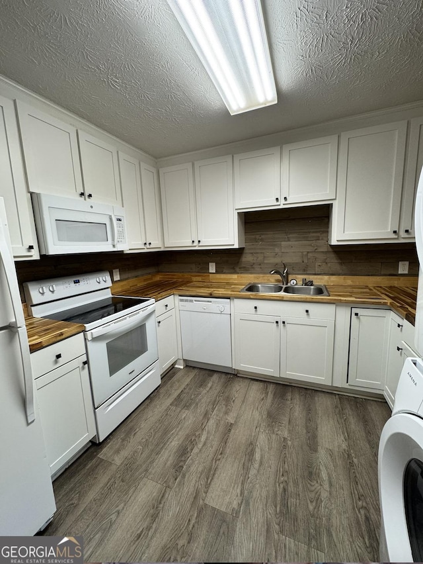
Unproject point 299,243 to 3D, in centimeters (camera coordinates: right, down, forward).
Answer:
(96, -42, 249)

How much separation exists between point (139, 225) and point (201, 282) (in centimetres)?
99

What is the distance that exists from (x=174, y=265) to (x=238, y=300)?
126 centimetres

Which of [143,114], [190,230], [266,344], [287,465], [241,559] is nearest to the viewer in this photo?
[241,559]

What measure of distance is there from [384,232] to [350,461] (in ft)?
5.82

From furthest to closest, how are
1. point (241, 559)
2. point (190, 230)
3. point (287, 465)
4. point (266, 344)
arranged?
point (190, 230) → point (266, 344) → point (287, 465) → point (241, 559)

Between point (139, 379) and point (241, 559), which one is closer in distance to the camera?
point (241, 559)

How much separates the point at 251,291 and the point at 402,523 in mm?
2014

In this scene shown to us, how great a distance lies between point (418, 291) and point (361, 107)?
1788 mm

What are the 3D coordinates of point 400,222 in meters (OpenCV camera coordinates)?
(1.61, -0.50, 1.93)

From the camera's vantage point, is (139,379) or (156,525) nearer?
(156,525)

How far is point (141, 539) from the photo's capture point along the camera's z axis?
1.09m

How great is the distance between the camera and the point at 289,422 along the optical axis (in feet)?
5.82

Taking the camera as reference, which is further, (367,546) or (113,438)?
(113,438)

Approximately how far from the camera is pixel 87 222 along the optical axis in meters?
1.77

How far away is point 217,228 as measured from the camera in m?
2.53

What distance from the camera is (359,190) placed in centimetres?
199

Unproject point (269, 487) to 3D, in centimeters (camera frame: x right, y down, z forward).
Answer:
(33, 118, 131)

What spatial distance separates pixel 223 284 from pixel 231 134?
5.06ft

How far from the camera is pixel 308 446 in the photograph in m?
1.55

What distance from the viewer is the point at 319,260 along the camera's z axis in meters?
2.44

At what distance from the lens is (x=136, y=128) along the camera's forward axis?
2006mm

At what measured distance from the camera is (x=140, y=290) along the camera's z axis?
257 cm
